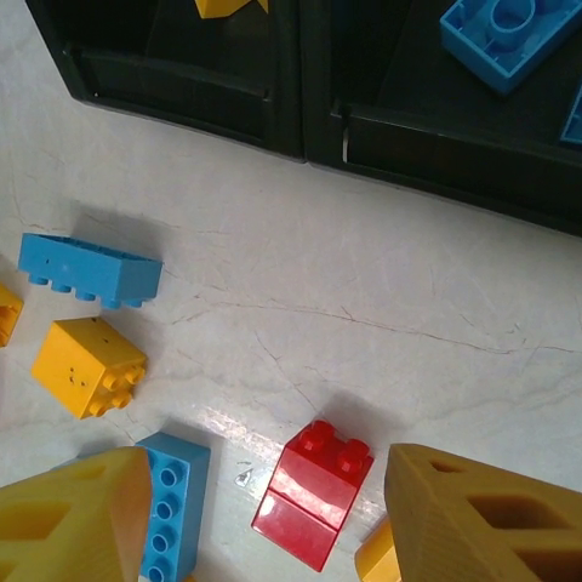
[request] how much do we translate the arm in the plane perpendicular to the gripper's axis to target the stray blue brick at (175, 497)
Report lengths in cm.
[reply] 4.0 left / 10.9 down
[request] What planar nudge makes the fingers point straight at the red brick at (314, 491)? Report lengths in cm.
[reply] 1.9 right / 7.3 down
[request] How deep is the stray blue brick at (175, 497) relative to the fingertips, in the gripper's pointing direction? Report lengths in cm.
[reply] 8.7
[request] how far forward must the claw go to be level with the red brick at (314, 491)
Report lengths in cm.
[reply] 5.9
